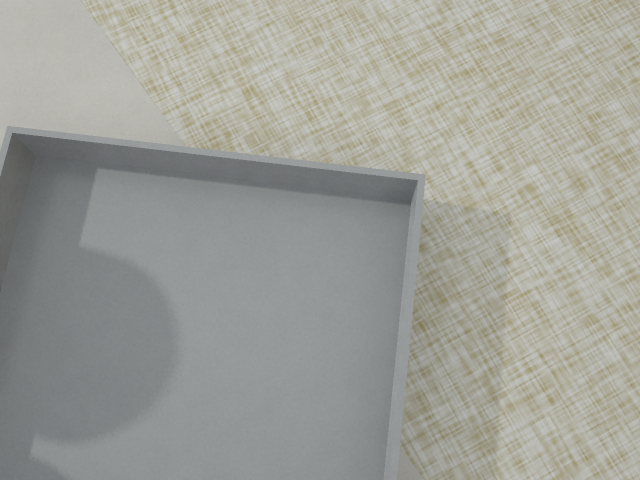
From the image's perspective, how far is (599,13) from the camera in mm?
348

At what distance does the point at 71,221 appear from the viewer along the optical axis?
0.318 m

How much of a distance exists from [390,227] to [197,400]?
11.2 cm

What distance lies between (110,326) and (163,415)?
0.045 m

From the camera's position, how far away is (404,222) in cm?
31.6

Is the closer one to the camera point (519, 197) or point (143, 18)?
point (519, 197)

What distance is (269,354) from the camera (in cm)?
30.0

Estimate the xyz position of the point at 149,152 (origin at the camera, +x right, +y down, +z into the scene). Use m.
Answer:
(-0.073, -0.038, 0.304)

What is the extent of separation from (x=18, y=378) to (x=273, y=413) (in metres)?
0.109

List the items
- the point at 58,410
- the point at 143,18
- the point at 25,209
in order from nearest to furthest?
1. the point at 58,410
2. the point at 25,209
3. the point at 143,18

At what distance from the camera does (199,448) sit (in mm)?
289

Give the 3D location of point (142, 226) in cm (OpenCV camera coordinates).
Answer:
(-7.9, -0.6, 31.7)

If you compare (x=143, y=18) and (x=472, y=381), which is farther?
(x=143, y=18)

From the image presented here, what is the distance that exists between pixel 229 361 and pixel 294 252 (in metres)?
0.055

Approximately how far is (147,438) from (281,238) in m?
0.101

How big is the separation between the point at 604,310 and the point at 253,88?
7.45 inches

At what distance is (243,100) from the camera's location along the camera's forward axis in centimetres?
33.7

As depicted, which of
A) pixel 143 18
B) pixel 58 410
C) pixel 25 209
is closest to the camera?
pixel 58 410

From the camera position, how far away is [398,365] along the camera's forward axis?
280 millimetres

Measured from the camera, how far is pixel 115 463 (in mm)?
288

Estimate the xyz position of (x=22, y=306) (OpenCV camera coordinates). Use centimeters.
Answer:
(-12.9, 2.9, 30.7)

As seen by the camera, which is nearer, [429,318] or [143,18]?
[429,318]

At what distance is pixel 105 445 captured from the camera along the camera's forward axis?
29.0cm
